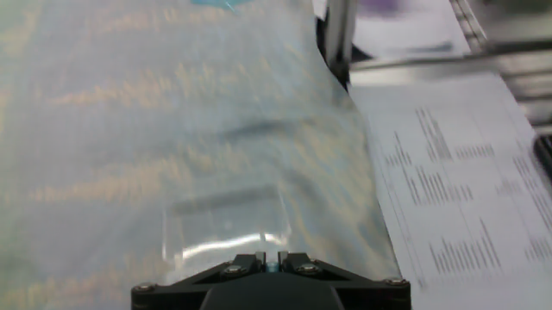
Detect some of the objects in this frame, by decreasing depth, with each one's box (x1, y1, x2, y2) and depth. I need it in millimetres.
clear plastic bag: [0, 0, 398, 310]; 485 mm
metal post: [324, 0, 358, 87]; 460 mm
white printed paper: [351, 73, 552, 310]; 433 mm

